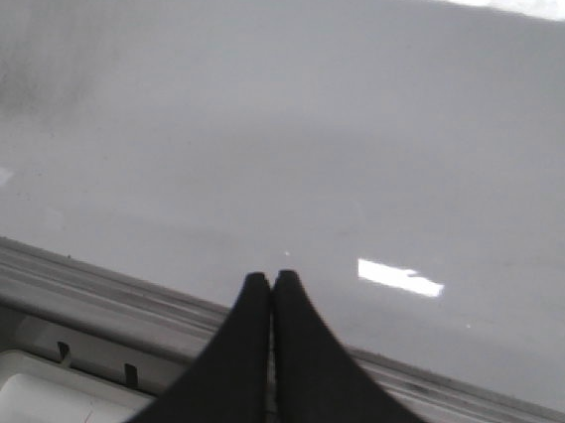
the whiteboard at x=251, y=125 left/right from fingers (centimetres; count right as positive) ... -0.7
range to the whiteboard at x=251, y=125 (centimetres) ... 16.3
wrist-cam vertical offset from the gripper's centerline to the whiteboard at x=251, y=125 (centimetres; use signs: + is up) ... +2.9
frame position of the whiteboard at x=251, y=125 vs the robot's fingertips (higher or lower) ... higher
